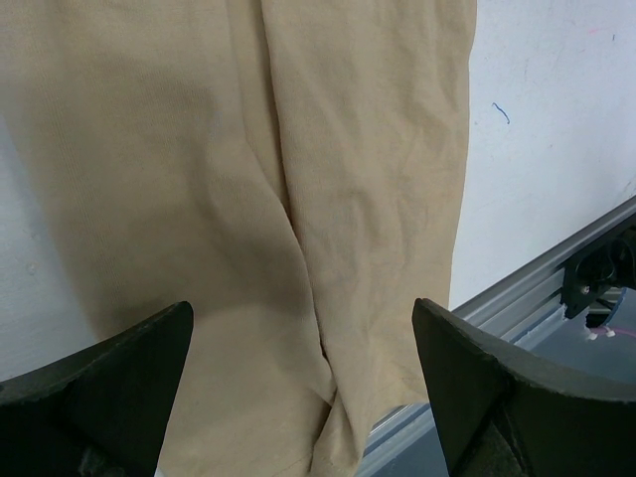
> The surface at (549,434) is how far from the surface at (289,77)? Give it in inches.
5.7 inches
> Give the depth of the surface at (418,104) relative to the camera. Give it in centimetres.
19.5 centimetres
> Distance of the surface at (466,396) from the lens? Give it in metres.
0.097 metres
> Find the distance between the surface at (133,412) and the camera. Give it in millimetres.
100 millimetres
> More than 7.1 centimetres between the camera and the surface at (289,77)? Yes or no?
yes
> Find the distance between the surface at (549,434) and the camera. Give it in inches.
2.5 inches
